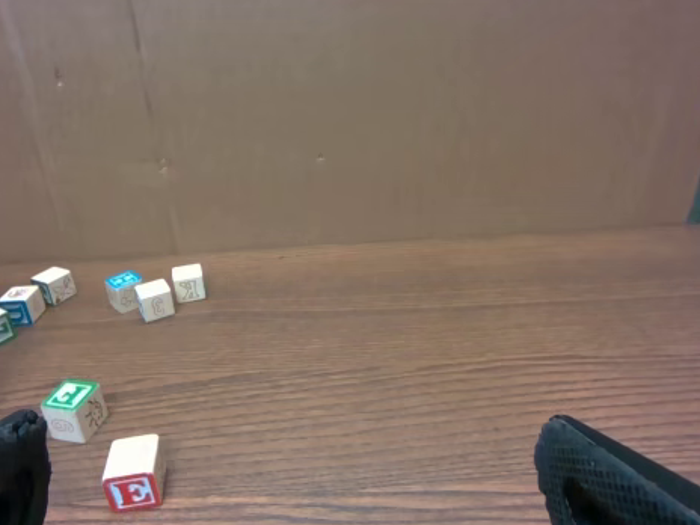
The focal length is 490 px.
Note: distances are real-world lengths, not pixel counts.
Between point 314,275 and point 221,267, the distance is 12 cm.
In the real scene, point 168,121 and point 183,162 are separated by 5 cm, point to point.
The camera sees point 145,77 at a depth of 53 cm.
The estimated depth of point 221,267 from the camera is 58 cm.
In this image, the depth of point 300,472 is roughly 31 cm.
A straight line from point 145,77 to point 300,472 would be 45 cm long.
